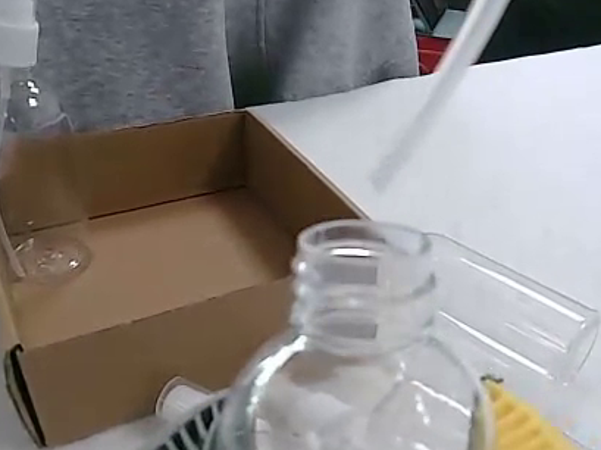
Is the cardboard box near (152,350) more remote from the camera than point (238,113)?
No
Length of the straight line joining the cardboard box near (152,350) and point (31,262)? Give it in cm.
13.5 cm
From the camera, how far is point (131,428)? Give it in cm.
29.4 cm
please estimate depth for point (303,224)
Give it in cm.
40.5 cm
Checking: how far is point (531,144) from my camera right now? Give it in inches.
21.8 in
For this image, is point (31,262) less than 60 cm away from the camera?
Yes
